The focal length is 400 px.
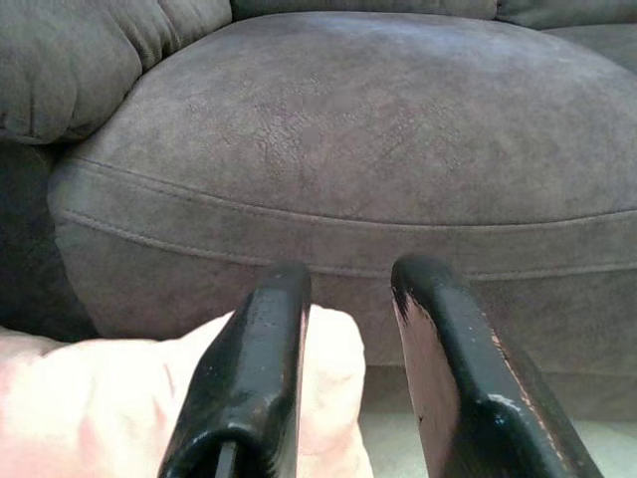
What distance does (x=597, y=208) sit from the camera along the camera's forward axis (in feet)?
0.913

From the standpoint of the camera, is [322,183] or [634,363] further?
[634,363]

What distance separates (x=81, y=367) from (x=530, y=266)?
0.324 meters

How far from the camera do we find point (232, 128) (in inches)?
11.00

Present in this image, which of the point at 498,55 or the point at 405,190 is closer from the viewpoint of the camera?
the point at 405,190

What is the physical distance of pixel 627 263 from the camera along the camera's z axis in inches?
11.26

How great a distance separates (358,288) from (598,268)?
6.83 inches

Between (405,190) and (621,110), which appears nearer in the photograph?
(405,190)

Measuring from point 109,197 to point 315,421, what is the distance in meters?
0.204

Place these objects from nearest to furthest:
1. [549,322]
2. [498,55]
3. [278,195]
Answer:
[278,195] < [549,322] < [498,55]

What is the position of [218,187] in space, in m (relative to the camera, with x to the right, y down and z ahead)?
(-0.067, -0.029, 0.265)

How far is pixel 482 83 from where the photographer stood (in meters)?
0.315

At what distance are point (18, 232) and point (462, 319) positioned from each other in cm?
31.9

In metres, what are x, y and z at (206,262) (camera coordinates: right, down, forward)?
(-0.078, 0.021, 0.276)

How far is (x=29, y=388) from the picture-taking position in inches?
10.42

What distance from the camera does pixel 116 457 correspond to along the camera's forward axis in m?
0.246

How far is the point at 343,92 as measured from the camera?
0.300 metres

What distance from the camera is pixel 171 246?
271 millimetres

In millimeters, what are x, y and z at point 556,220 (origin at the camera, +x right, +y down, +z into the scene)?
(165, -7, 277)

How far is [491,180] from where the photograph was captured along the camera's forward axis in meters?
0.274

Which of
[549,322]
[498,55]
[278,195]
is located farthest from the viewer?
[498,55]

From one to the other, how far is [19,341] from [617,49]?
2.207 feet

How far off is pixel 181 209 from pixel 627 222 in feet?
1.009
